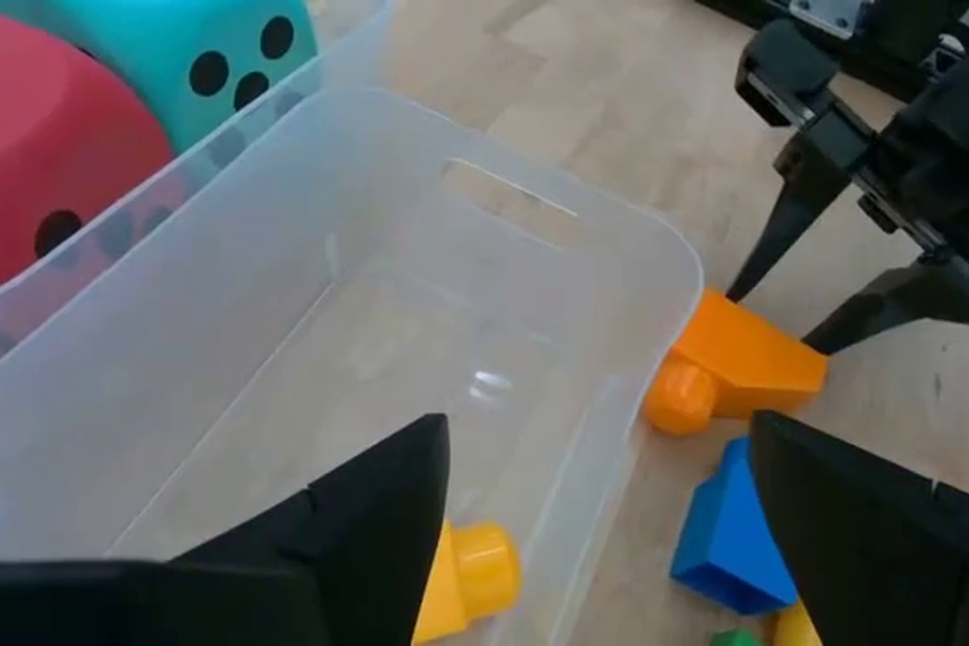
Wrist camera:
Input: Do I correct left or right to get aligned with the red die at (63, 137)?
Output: That's left.
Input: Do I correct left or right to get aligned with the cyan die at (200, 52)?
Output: That's left.
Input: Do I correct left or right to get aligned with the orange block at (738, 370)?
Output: That's right.
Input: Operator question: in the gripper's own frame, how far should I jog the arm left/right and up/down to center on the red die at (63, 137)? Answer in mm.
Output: Aligning the claw with the red die at (63, 137) in the end effector's frame takes 143 millimeters to the left and 51 millimeters up.
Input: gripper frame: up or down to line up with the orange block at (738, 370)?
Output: Go down.
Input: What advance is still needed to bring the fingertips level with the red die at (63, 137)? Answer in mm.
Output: Approx. 71 millimeters.
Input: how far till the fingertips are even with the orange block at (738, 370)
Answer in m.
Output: Approximately 0.111 meters.
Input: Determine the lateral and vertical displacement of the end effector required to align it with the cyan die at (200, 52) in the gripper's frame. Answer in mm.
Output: Shift 127 millimeters to the left and 77 millimeters up.
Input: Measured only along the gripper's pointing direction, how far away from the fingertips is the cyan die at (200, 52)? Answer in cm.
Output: The cyan die at (200, 52) is 11.9 centimeters ahead.
